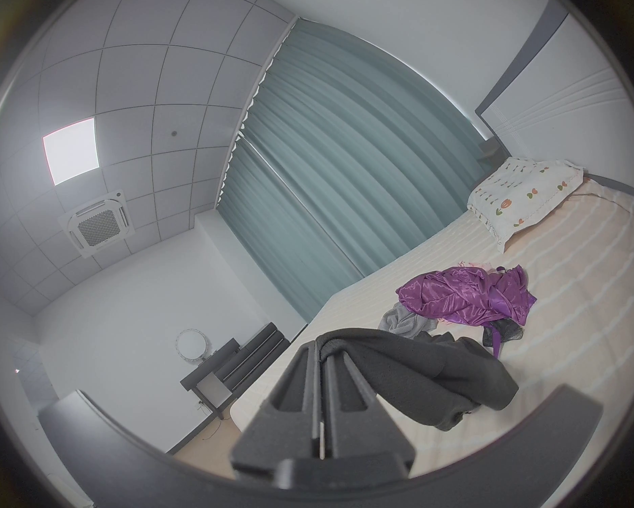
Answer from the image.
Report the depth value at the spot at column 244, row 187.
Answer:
~243.3 centimeters
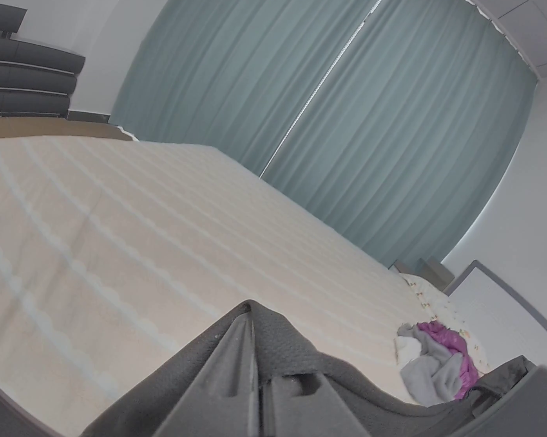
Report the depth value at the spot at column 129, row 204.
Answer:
~32.5 centimeters
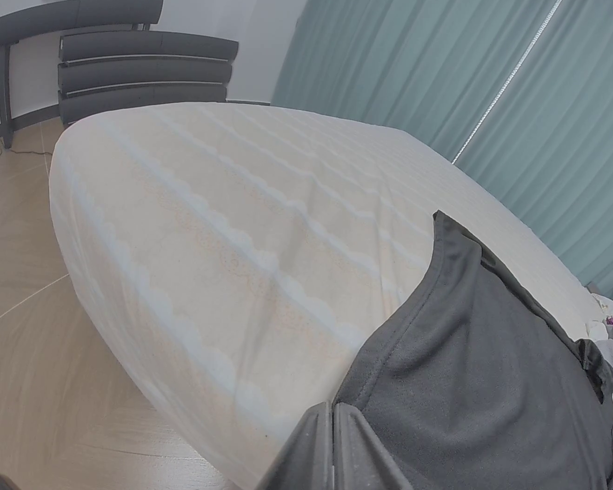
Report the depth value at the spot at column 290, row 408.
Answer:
~11.5 centimeters
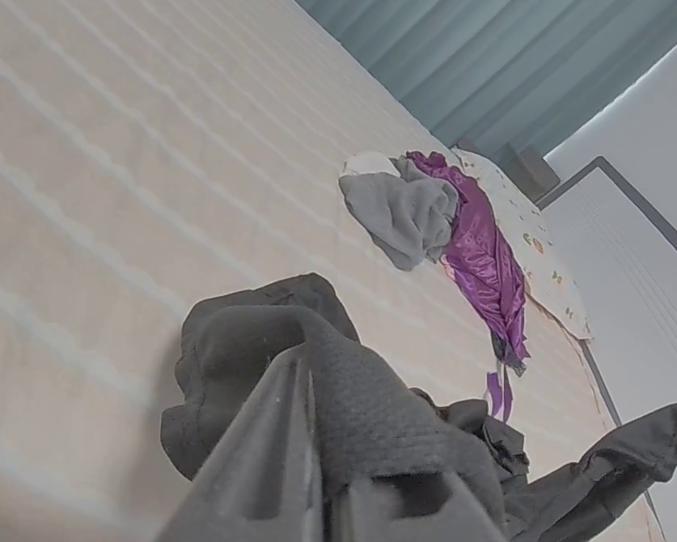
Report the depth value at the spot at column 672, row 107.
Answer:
~133.5 centimeters
